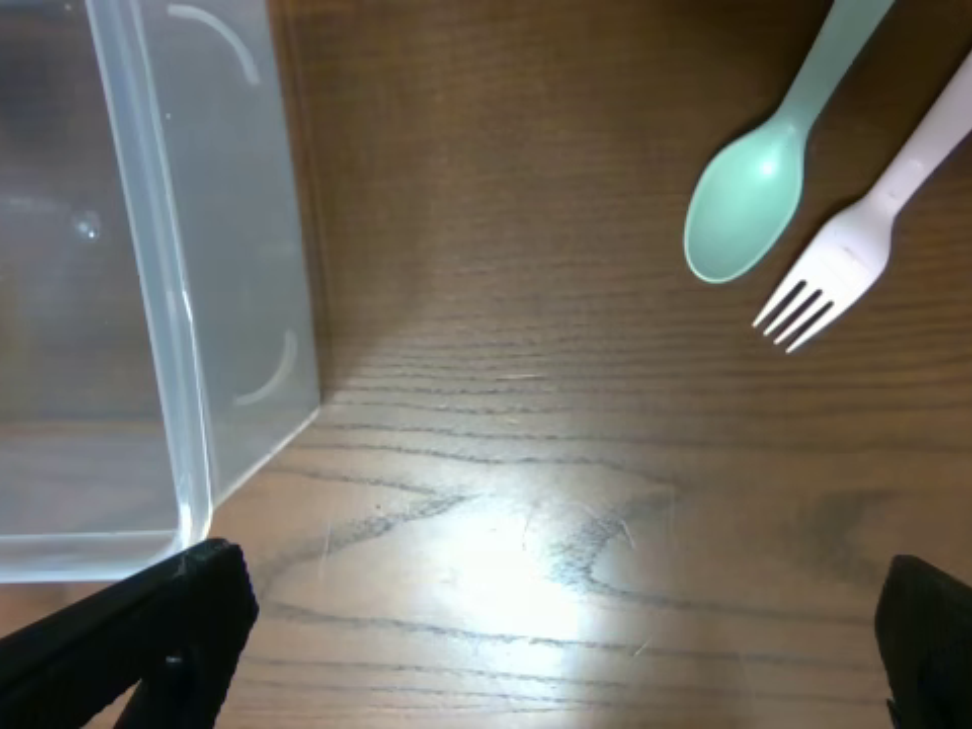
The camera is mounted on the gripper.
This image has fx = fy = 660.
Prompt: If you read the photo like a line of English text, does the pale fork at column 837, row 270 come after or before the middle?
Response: after

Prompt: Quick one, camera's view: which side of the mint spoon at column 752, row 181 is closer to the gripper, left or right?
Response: left

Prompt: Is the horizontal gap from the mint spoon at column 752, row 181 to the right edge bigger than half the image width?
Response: no

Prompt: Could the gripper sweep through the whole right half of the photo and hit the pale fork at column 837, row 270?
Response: yes

